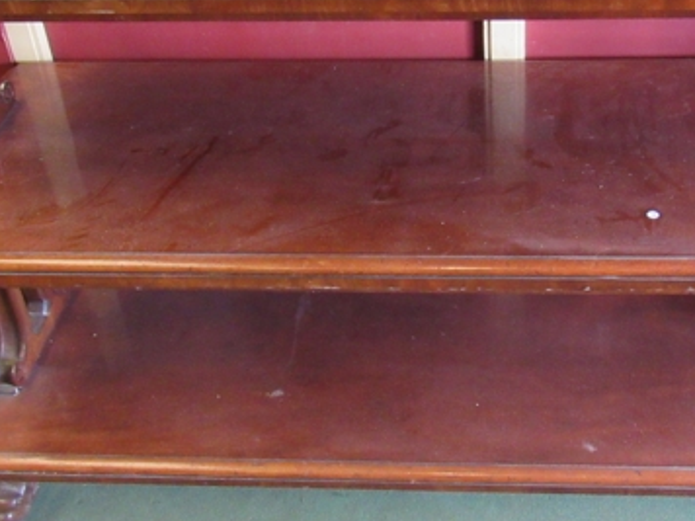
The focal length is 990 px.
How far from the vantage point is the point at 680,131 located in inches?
57.7

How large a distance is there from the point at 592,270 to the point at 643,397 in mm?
443

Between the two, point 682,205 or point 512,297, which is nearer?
point 682,205

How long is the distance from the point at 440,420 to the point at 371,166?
0.44 meters

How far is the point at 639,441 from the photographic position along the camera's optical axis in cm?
155

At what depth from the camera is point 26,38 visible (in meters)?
1.85

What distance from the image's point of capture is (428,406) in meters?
1.66

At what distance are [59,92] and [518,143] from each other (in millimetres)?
798

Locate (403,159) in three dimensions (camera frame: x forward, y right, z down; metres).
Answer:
(1.49, 0.08, -0.15)

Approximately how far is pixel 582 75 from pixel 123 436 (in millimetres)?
961

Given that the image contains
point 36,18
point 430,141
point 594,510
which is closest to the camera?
point 36,18

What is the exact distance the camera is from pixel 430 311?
180 centimetres

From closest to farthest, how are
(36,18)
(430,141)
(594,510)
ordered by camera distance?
(36,18)
(430,141)
(594,510)

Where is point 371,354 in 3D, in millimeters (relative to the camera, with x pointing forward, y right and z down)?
(1744, 45, 160)

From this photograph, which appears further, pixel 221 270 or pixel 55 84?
pixel 55 84

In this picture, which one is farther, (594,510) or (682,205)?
(594,510)

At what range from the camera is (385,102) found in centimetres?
162

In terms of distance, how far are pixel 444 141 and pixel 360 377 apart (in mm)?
446

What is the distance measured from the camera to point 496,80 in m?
1.63

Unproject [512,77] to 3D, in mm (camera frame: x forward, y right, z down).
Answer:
(1634, 278, -309)

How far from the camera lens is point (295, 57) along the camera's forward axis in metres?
1.82

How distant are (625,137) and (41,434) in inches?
41.9

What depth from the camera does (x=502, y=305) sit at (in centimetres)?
180
